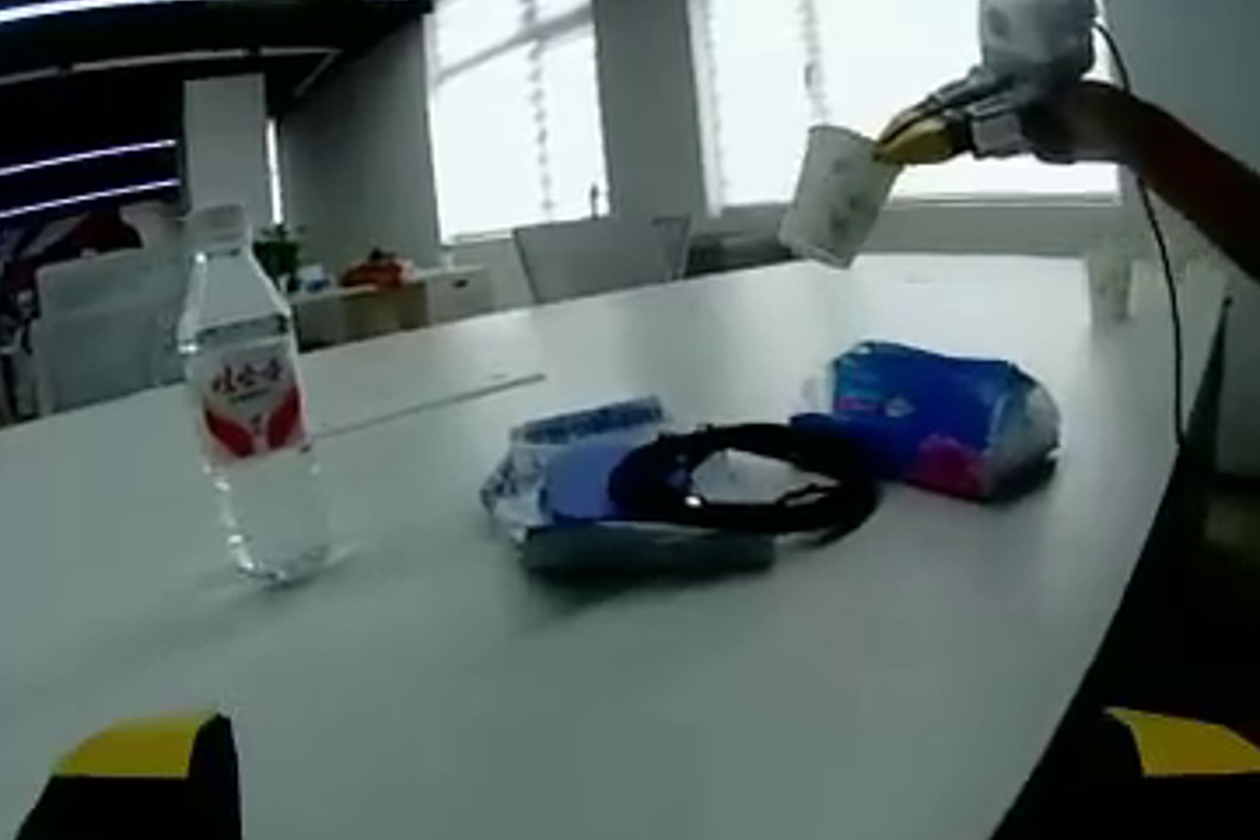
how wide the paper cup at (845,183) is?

5.7cm

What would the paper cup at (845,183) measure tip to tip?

9.1cm

